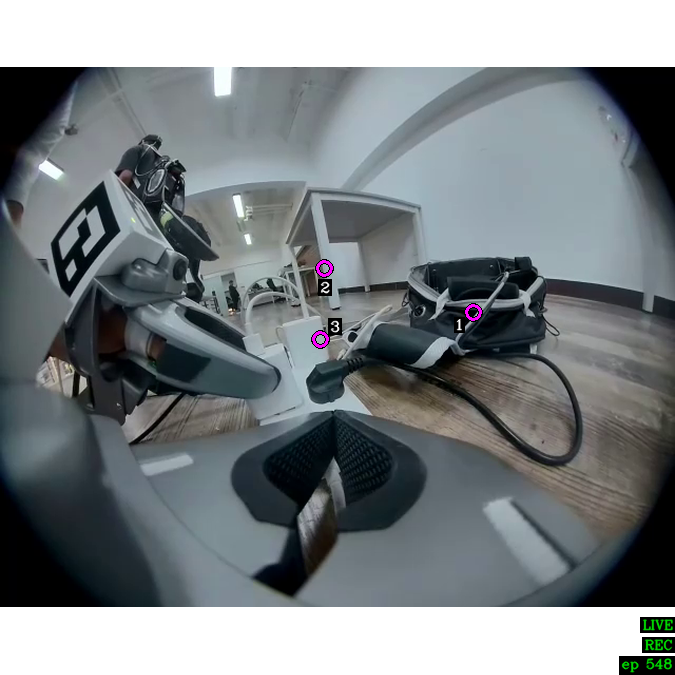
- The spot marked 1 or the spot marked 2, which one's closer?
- The spot marked 1.
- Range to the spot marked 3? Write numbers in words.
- Twenty-two centimetres.
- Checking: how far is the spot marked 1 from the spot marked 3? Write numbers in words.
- Twenty-one centimetres.
